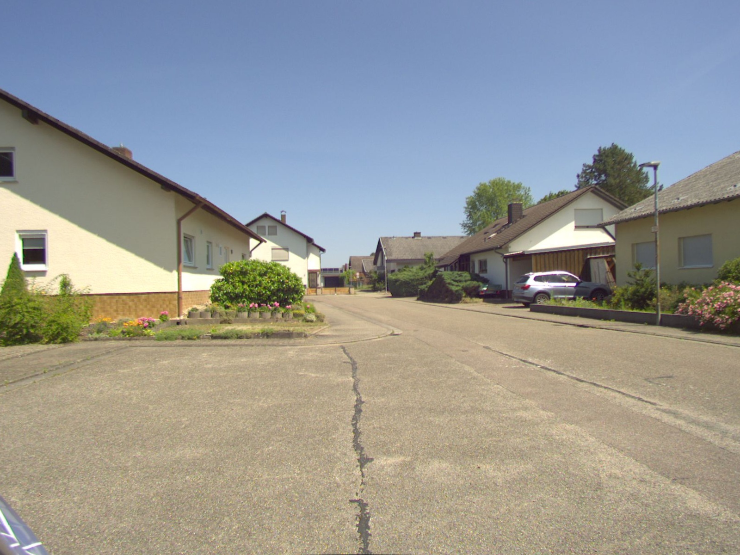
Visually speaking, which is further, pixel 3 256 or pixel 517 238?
pixel 517 238

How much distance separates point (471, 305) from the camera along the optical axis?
2737 centimetres

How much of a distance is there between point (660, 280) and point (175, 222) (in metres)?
17.1

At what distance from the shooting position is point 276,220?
53.4 meters

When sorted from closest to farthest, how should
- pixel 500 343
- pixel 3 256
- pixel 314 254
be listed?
1. pixel 500 343
2. pixel 3 256
3. pixel 314 254

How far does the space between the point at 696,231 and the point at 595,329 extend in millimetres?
7913

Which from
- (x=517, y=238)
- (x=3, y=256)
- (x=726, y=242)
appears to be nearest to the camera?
(x=3, y=256)

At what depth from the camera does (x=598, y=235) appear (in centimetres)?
2932

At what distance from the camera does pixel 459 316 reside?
1974 cm

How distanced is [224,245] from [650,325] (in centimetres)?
1774

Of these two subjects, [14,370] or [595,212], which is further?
[595,212]

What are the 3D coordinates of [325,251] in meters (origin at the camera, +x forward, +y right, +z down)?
(59.47, -5.76, -3.28)

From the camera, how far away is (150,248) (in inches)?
593

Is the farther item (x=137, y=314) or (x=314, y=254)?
(x=314, y=254)

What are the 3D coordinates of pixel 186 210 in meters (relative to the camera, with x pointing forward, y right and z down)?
(16.39, -6.60, -2.32)

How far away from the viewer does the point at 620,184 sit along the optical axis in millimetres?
54787

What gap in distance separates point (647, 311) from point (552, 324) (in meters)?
2.75

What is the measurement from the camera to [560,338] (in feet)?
37.0

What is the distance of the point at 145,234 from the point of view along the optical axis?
15097 millimetres

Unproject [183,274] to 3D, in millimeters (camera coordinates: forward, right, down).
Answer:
(15888, -6488, -99)

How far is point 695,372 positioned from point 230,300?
13.3 m

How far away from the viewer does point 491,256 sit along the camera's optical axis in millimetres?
32029

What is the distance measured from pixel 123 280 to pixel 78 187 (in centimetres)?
329
